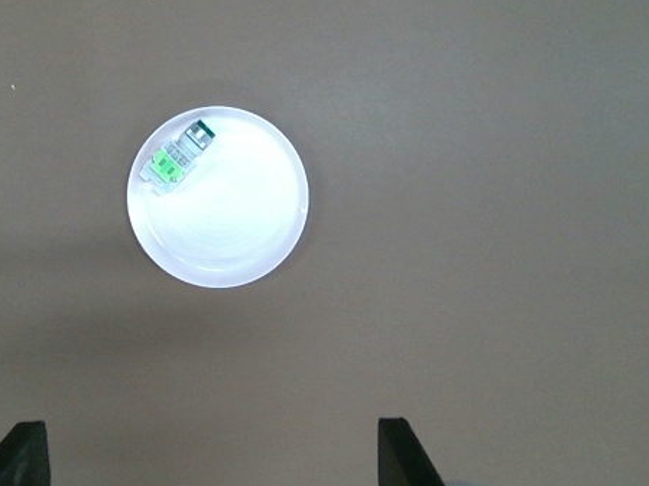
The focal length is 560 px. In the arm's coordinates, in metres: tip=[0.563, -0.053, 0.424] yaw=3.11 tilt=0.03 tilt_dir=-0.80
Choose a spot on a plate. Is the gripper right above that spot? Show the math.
Plate: at (229, 223)
Going straight down, the gripper lands at: (245, 244)
Error right in the image ≈ -0.016 m
Error up in the image ≈ 0.024 m
Image right, in the arm's axes = (cos(yaw), sin(yaw)) = (cos(3.11), sin(3.11)) = (-1.000, 0.032)
Image up, in the arm's axes = (-sin(yaw), cos(yaw)) = (-0.032, -1.000)
Move = error right × image right + error up × image up = -0.016 × (-1.000, 0.032) + 0.024 × (-0.032, -1.000) = (0.015, -0.025) m
New position = tip + move = (0.563, -0.053) + (0.015, -0.025) = (0.578, -0.078) m
Length of the move = √(0.015² + (-0.025)²) = 0.029 m
Lined up (within 0.02 m)? 0.029 ≥ 0.02, so no
